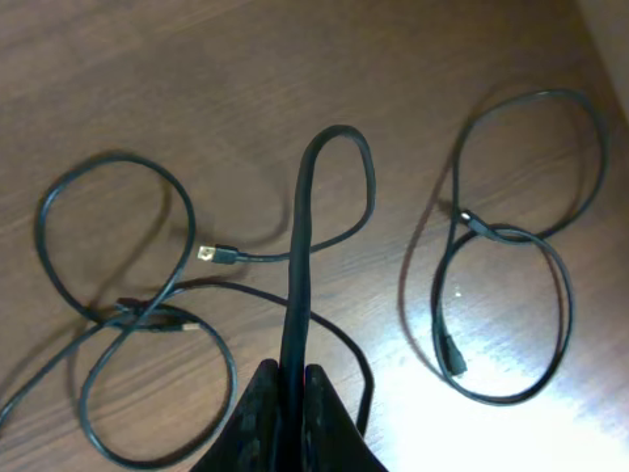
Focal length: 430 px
Measured from the camera, the point at (153, 328) is 35.9 cm away.
Along the camera's viewing axis, the point at (473, 127) is 43.0 cm out.
The camera's distance to the point at (30, 439) comes out to 33.8 cm.
